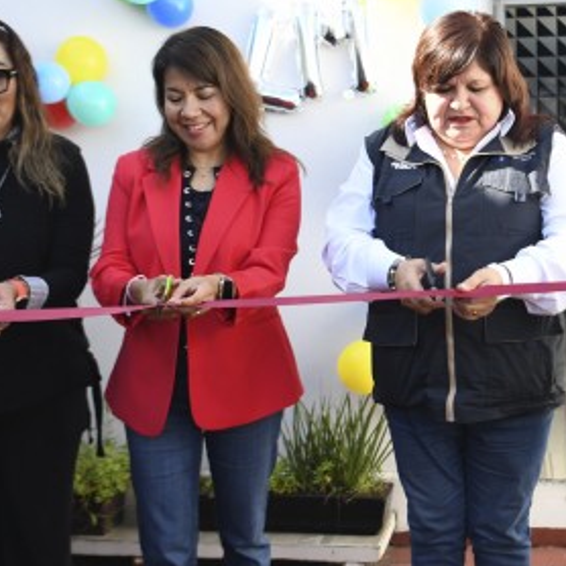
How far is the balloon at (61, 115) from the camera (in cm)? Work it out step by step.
Endpoints: (56, 102), (63, 130)
True span ≈ 10.3 cm
Span in pixels = √((63 - 56)² + (130 - 102)²) = 29 px
Focal length ≈ 1050 px
Distance from the camera = focal length × true span / span in pixels = 1050 × 10.3 / 29 = 372.9 cm
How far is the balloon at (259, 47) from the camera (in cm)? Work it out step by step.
Endpoints: (269, 9), (255, 84)
True span ≈ 25.4 cm
Span in pixels = √((269 - 255)² + (84 - 9)²) = 76 px
Distance from the camera = focal length × true span / span in pixels = 1050 × 25.4 / 76 = 350.9 cm
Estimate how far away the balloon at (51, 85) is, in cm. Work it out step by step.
Endpoints: (52, 60), (52, 104)
True span ≈ 14.6 cm
Span in pixels = 104 - 60 = 44 px
Distance from the camera = focal length × true span / span in pixels = 1050 × 14.6 / 44 = 348.4 cm
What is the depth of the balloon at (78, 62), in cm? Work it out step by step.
Endpoints: (54, 59), (108, 59)
True span ≈ 18.6 cm
Span in pixels = 108 - 54 = 54 px
Distance from the camera = focal length × true span / span in pixels = 1050 × 18.6 / 54 = 361.7 cm
